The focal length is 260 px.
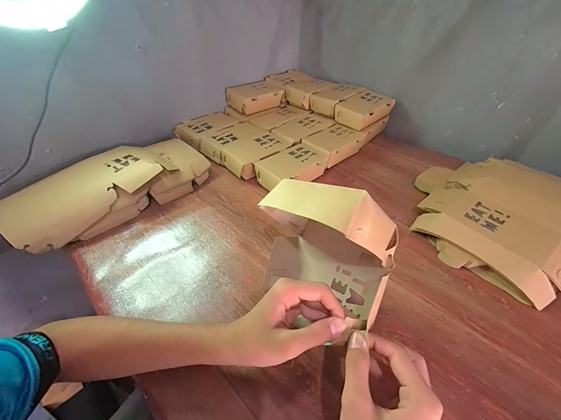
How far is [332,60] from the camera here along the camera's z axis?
2.862 feet

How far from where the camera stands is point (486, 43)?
57.3cm

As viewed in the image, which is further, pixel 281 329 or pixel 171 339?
pixel 171 339

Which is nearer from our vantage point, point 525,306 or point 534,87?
point 525,306

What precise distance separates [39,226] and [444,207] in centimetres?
68.8

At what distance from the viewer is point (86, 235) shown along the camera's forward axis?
462 millimetres

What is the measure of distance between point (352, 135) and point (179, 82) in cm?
56.0

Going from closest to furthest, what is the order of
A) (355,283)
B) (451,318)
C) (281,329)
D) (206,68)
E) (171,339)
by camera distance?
(281,329)
(171,339)
(355,283)
(451,318)
(206,68)

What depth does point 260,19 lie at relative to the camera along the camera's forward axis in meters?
0.795

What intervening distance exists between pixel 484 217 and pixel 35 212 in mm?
759

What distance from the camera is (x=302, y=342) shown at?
241 mm

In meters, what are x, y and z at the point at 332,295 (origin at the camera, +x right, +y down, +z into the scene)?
(0.052, 0.086, 0.261)

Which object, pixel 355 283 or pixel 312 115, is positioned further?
pixel 312 115

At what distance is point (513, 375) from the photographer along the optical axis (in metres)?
0.300

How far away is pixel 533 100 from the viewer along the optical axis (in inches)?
22.06

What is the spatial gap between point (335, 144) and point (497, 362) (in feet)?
1.594

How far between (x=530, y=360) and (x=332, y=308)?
0.266 metres

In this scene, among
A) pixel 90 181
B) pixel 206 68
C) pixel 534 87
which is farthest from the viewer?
pixel 206 68

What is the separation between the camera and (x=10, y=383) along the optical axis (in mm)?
229

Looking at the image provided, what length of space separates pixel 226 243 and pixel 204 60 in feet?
2.146

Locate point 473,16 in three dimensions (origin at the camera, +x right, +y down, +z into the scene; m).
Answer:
(0.425, -0.425, 0.572)

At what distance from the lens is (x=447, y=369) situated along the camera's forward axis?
1.002ft

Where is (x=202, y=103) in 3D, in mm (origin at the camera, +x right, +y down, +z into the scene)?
(-267, -365, 891)
